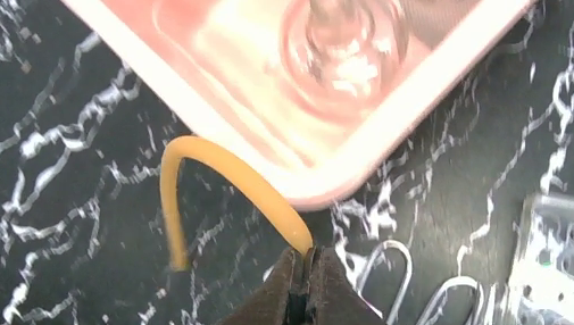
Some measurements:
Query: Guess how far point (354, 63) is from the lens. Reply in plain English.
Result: 11.3 in from the camera.
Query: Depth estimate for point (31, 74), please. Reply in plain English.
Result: Estimated at 16.0 in.
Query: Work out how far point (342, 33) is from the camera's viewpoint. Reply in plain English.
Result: Close to 11.1 in.
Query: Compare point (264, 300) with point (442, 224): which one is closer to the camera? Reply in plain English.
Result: Point (264, 300) is nearer the lens.
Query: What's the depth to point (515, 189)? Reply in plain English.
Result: Approximately 12.0 in.
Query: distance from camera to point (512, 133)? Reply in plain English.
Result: Around 12.3 in.
